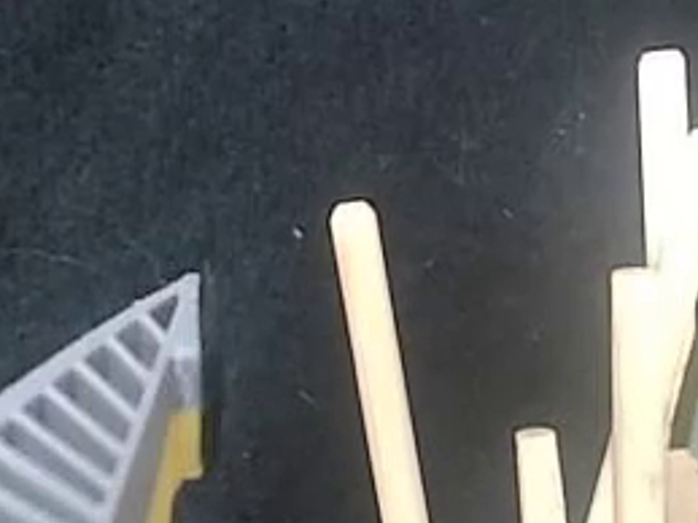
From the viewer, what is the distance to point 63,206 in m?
0.148

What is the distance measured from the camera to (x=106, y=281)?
149mm

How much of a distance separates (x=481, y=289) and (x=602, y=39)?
0.115 feet

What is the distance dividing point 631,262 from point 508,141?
0.85 inches

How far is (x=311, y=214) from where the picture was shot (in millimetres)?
151

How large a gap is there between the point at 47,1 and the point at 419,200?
5.2 centimetres

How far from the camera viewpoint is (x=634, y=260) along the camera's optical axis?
0.154 m

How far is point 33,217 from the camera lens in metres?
0.148

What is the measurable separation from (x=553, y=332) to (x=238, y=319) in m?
0.039

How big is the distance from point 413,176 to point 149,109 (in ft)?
0.110

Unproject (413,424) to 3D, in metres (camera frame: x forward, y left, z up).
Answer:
(0.153, -0.008, -0.020)

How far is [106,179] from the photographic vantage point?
149 mm

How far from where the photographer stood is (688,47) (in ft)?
0.502

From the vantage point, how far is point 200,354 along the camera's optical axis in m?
0.123

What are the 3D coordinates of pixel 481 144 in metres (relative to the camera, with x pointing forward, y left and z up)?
(0.152, -0.016, 0.015)

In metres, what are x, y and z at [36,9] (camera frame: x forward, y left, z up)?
(0.147, 0.038, 0.031)

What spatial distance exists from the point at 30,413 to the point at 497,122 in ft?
0.230

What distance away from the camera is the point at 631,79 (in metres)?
0.153
